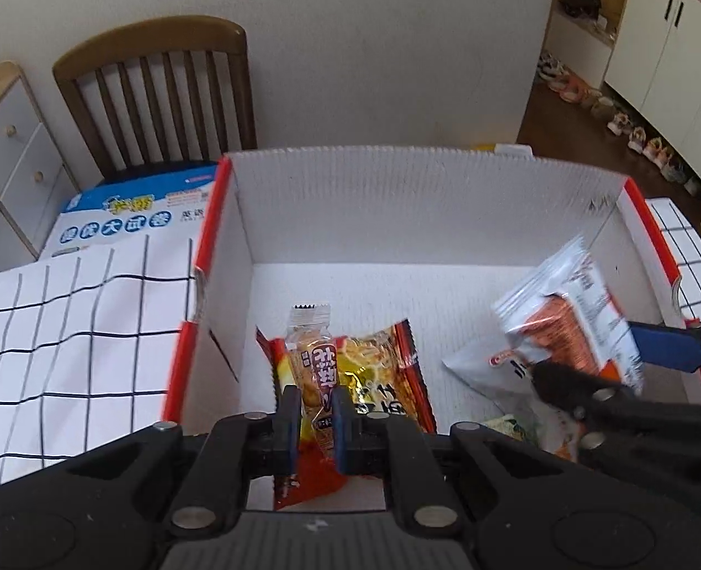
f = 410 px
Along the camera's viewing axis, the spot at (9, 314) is 28.3 cm out.
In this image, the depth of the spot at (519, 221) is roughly 28.2 cm.
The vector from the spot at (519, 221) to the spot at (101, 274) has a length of 33.1 cm.
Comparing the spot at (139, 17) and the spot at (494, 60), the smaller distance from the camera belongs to the spot at (139, 17).
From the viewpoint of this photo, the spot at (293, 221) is 28.1 cm away.
